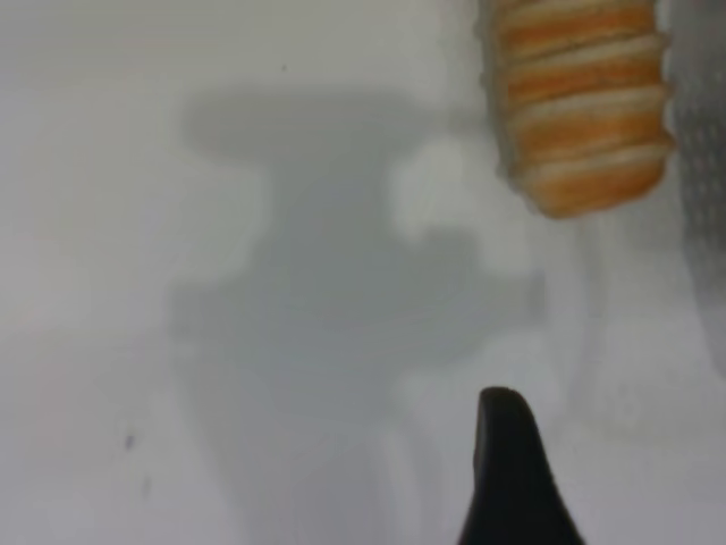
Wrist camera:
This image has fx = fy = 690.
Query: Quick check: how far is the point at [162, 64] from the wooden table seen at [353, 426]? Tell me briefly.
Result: I can't answer that: there isn't a wooden table in the photo.
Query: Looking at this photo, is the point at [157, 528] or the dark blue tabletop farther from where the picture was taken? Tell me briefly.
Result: The camera can't see the dark blue tabletop from here.
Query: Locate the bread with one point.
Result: [584, 107]
